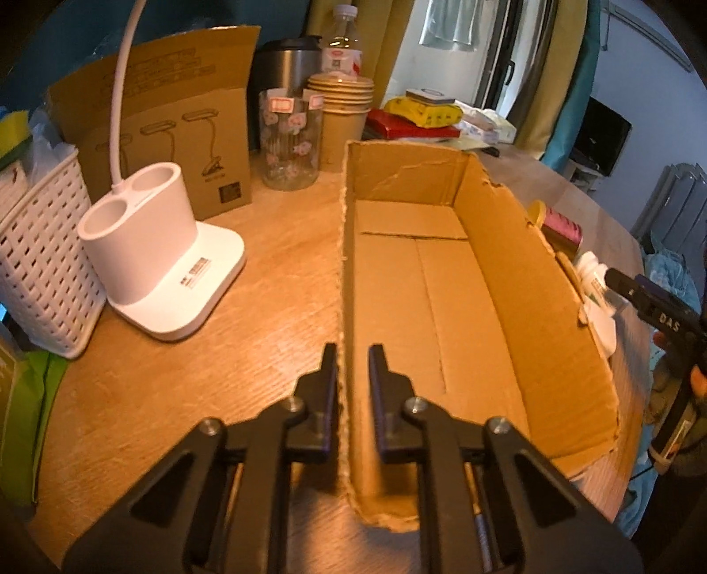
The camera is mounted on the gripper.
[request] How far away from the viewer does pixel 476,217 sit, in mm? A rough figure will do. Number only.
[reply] 222
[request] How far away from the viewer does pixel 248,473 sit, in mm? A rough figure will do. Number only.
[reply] 49
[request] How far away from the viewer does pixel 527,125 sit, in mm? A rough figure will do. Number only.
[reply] 830
